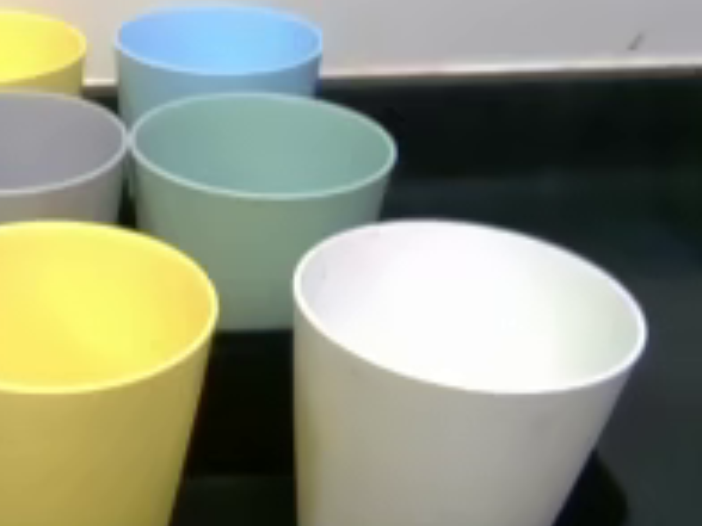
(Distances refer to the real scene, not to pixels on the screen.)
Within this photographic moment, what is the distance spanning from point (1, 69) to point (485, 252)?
239 mm

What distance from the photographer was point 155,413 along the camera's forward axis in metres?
0.250

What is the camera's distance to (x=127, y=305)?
293 mm

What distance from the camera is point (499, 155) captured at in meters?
0.570

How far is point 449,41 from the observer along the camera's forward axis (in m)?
0.558

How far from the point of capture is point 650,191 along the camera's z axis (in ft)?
1.892

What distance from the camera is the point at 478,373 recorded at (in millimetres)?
317

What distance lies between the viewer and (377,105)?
21.28 inches

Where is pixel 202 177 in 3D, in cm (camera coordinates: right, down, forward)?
(-5.1, -2.9, 39.9)

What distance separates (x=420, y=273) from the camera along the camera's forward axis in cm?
31.3

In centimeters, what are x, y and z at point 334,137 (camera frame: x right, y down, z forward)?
(-0.7, -4.1, 39.6)

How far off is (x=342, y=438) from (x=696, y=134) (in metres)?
0.368

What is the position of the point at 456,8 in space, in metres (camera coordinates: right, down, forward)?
(0.041, -0.110, 0.552)

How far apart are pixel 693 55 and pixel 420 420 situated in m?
0.377

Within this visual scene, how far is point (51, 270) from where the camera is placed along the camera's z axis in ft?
0.951

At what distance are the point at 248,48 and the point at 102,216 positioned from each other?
153 mm
